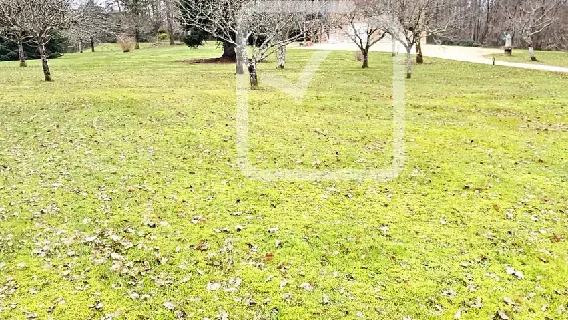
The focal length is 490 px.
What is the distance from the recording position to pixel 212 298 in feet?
15.1

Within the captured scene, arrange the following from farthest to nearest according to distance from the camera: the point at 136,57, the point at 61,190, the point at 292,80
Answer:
the point at 136,57 → the point at 292,80 → the point at 61,190

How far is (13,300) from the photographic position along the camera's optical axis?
4542mm

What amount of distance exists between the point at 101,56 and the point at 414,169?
31.3 m

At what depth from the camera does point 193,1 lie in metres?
21.6

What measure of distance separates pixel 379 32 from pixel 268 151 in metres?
17.2

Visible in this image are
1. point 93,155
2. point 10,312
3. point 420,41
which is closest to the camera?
point 10,312

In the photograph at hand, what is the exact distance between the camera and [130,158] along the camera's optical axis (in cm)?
851

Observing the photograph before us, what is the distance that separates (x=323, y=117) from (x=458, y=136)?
351cm

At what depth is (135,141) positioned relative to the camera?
9626 mm

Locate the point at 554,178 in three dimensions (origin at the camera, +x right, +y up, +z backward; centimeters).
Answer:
(424, -25, -737)

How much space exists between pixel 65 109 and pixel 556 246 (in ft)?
37.8

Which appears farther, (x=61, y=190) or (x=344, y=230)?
(x=61, y=190)

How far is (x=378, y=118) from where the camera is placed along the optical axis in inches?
473

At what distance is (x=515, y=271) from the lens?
4884mm

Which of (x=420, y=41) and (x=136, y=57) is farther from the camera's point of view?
(x=136, y=57)

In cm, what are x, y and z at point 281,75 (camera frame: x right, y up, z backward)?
(1, 382, -2084)

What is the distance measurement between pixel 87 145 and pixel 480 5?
161 ft

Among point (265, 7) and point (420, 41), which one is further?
point (420, 41)

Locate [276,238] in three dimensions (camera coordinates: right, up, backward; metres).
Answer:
(-0.05, -0.83, -5.74)

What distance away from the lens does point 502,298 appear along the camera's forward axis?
4.48 m

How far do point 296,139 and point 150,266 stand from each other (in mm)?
5197

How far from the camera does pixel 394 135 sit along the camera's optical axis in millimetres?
10159
